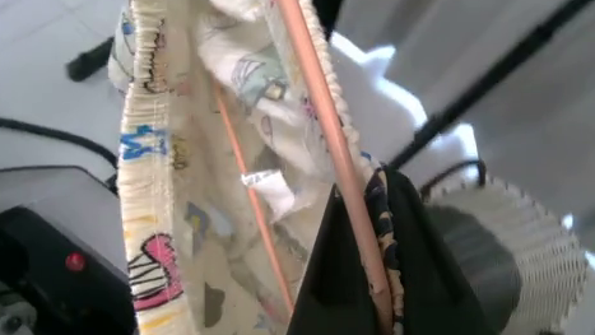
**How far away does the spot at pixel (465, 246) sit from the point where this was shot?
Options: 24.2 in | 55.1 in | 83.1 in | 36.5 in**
36.5 in

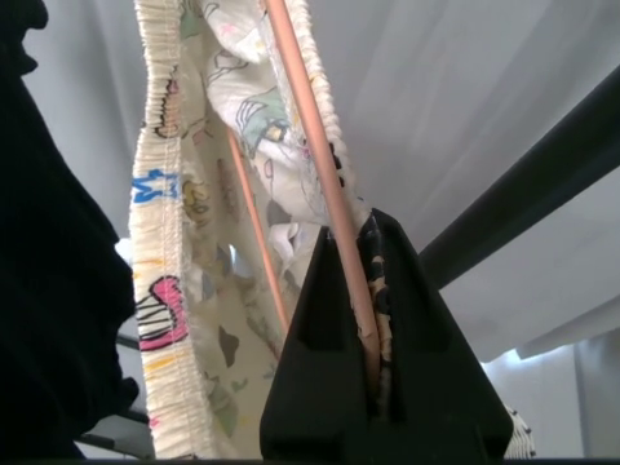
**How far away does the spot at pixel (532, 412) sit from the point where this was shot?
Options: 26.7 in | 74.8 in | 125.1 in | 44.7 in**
44.7 in

